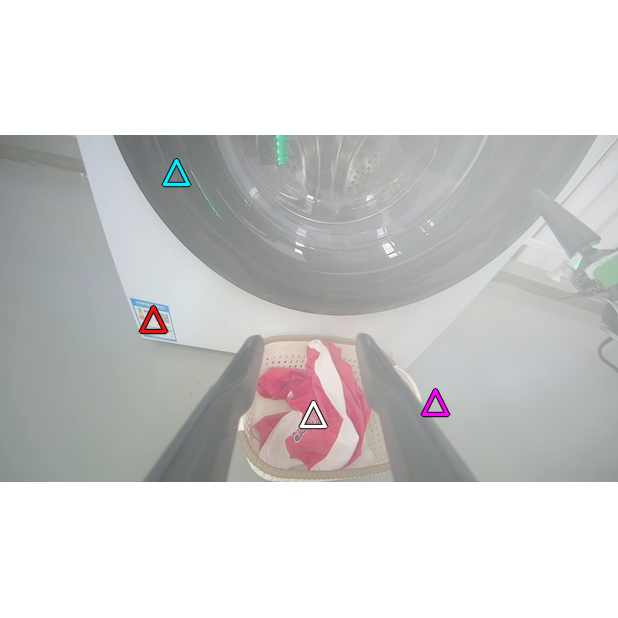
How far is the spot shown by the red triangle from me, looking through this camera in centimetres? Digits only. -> 46.1
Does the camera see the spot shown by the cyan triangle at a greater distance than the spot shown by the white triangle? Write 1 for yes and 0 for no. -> 0
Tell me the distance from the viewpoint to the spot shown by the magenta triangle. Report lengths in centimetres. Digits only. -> 61.8
